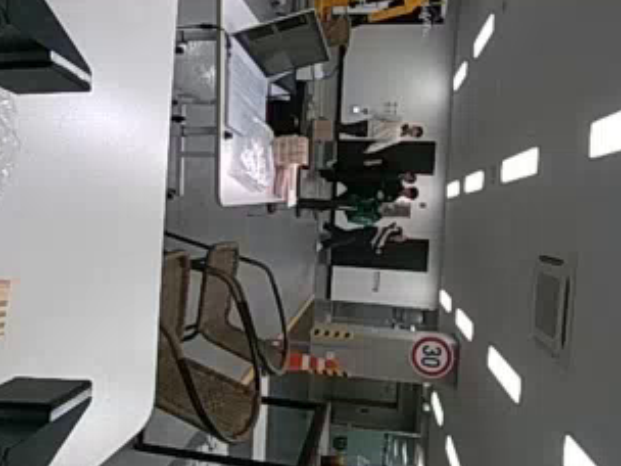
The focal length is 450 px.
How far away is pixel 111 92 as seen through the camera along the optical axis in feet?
1.66

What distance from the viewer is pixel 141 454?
7.359ft

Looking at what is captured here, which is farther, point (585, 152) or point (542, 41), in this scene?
point (542, 41)

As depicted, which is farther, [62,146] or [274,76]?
[274,76]

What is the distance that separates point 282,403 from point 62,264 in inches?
69.63

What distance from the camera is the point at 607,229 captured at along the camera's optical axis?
10.316 feet

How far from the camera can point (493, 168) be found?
624.4 centimetres

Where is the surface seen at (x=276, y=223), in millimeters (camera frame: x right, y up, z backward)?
(-410, 111, -5315)

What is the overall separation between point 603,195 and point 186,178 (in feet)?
9.56

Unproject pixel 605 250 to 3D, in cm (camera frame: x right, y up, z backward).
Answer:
(205.9, -12.1, -314.2)

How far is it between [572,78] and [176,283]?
391.6 centimetres

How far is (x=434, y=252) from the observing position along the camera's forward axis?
9509 mm

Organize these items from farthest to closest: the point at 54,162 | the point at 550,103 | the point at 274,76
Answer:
1. the point at 550,103
2. the point at 274,76
3. the point at 54,162

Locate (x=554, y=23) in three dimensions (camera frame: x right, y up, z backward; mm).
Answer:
(2415, 2079, -4438)

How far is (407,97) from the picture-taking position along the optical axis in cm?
920.3

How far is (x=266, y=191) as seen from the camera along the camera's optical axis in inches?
63.32

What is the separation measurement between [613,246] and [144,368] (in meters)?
3.35

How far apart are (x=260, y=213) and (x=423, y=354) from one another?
2267mm

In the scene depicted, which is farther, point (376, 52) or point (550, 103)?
point (376, 52)

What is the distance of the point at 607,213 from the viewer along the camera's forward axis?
10.380ft

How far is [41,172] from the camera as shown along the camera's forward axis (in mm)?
409

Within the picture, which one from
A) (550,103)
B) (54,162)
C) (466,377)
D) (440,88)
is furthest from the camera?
(440,88)

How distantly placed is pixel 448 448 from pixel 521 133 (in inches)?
212.72
